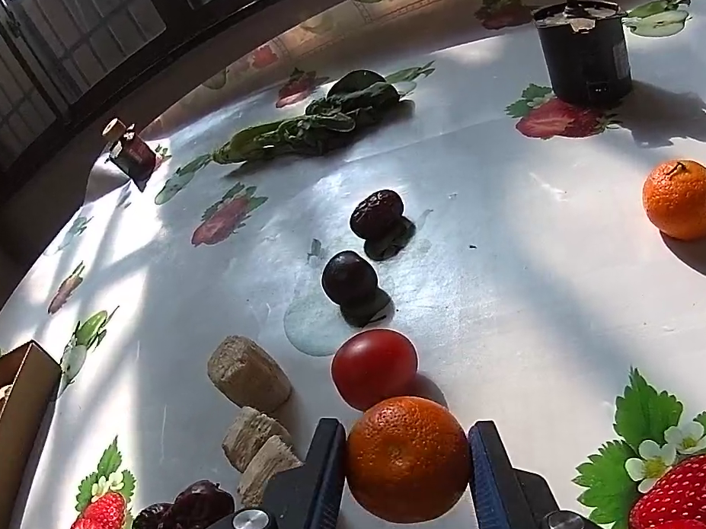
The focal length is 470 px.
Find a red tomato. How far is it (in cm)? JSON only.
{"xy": [377, 364], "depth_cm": 16.4}
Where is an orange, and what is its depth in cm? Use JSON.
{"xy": [407, 450], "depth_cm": 10.7}
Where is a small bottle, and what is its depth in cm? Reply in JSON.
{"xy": [132, 154], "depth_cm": 58.6}
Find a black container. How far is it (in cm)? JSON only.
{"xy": [584, 48], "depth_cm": 23.7}
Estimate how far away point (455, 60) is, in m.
0.397
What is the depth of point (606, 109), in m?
0.255
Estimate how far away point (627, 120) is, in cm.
24.0
